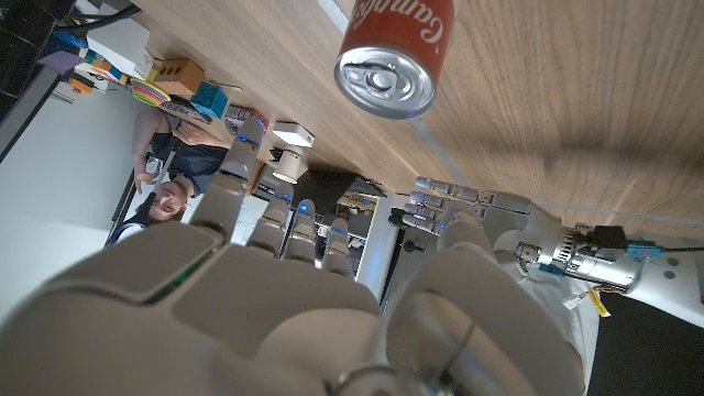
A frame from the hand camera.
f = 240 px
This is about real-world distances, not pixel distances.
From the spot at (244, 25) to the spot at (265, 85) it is 12.2 centimetres.
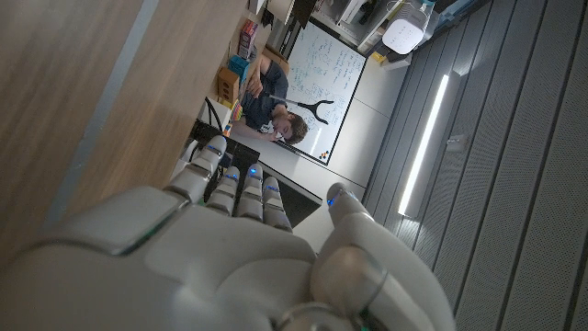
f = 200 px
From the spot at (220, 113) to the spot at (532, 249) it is 155.1 centimetres.
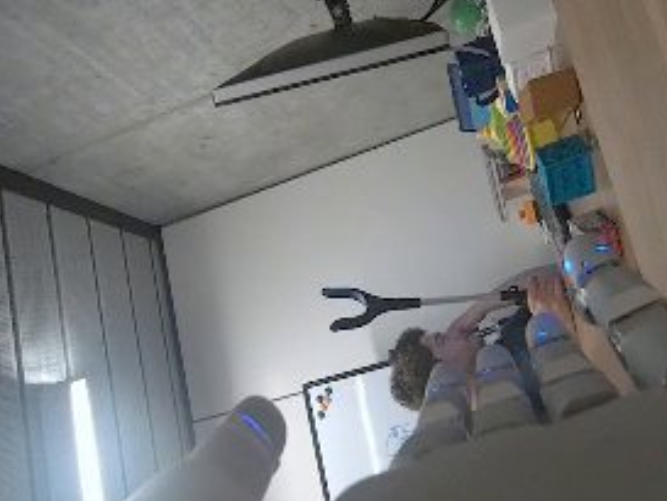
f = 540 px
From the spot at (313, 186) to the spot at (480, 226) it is 75.7 centimetres.
